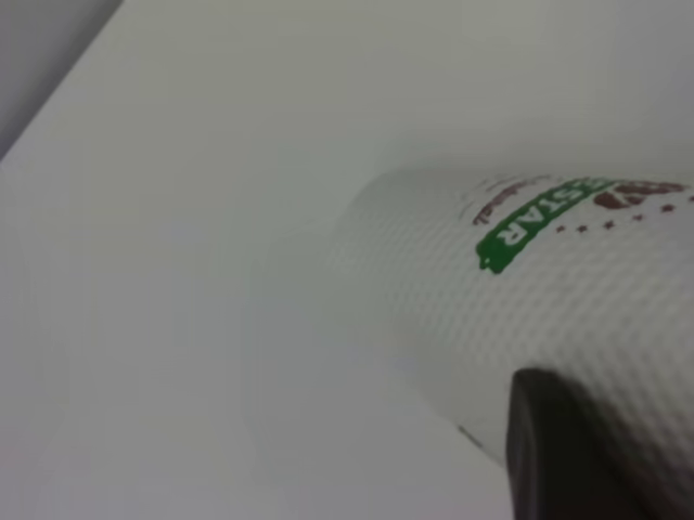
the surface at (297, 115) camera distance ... 29 cm.
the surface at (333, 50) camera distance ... 28 cm.
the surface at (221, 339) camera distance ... 31 cm.
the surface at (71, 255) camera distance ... 39 cm.
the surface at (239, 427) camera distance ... 31 cm.
